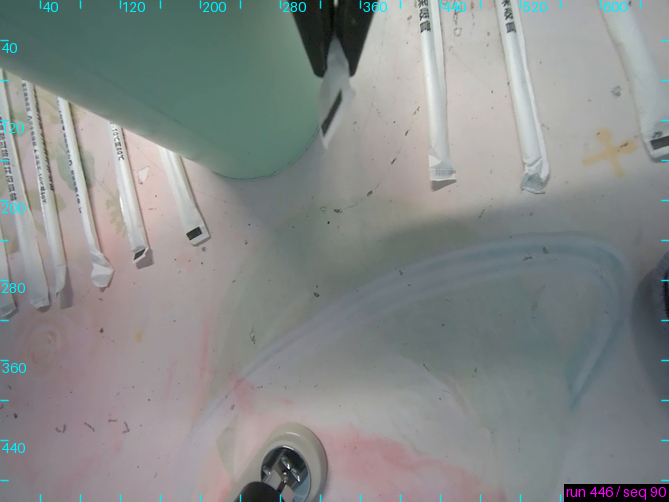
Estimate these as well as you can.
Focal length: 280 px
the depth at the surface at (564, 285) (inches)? 5.4 inches.
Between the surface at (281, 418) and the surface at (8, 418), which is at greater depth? The surface at (8, 418).
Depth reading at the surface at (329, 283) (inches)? 6.5 inches.
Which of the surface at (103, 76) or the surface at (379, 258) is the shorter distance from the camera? The surface at (103, 76).
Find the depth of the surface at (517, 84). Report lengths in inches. 5.7 inches.
